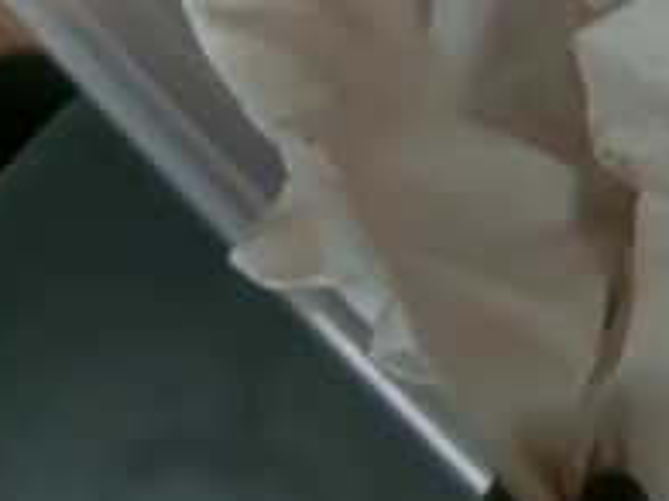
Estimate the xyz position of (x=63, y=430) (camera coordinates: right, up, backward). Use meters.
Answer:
(-0.073, -0.049, -0.341)

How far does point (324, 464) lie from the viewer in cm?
32.5

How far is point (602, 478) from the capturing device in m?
0.09

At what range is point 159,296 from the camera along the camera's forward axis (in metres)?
0.33

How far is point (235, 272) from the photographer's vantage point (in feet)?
1.06

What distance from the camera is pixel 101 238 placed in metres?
0.33

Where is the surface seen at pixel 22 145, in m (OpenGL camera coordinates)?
(-0.084, 0.030, -0.330)

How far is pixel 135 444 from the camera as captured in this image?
33.6cm

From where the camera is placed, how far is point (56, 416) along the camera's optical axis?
341mm

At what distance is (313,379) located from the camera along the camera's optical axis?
32.3 cm

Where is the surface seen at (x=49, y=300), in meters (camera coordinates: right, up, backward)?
(-0.077, -0.013, -0.337)

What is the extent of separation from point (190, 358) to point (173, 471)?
3.2cm

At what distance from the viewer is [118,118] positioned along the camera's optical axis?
21.6 centimetres
